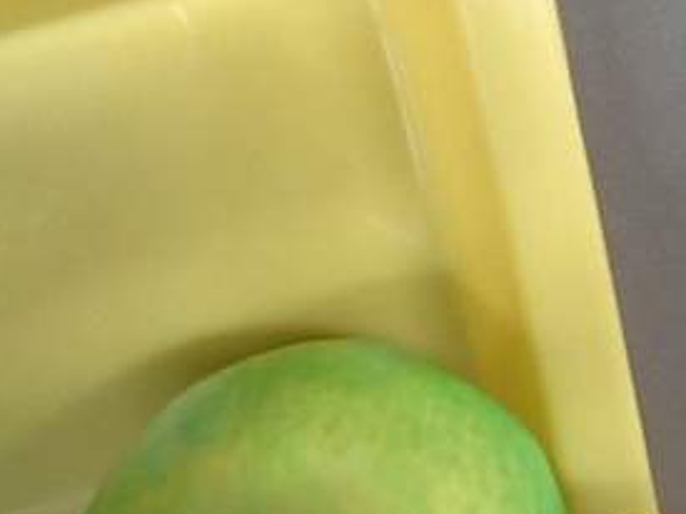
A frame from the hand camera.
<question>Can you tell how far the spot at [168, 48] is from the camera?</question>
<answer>16.1 cm.</answer>
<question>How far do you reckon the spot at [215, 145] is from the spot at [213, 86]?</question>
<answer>1.0 cm.</answer>
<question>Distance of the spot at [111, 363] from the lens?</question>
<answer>18.0 cm.</answer>
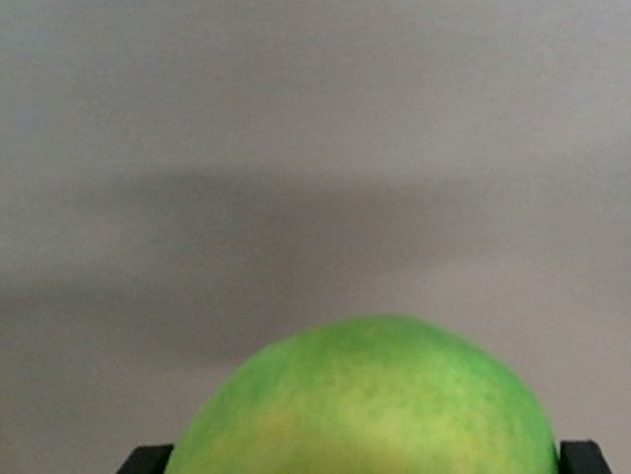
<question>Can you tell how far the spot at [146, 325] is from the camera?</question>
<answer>32.4 cm.</answer>
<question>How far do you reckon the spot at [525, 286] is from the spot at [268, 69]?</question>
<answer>12.8 cm.</answer>
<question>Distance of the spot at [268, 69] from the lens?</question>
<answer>26.8 cm.</answer>
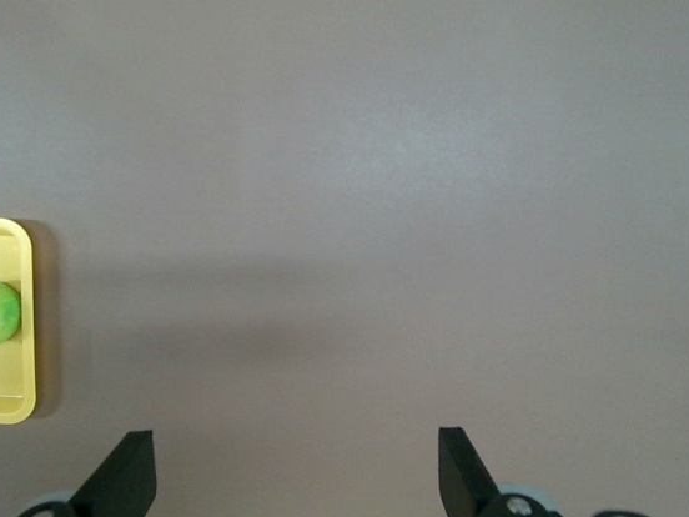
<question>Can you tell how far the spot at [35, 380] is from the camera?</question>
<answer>60.9 cm.</answer>
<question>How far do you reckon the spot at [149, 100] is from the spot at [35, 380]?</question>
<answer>38.9 cm.</answer>
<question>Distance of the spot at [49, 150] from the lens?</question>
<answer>58.8 cm.</answer>
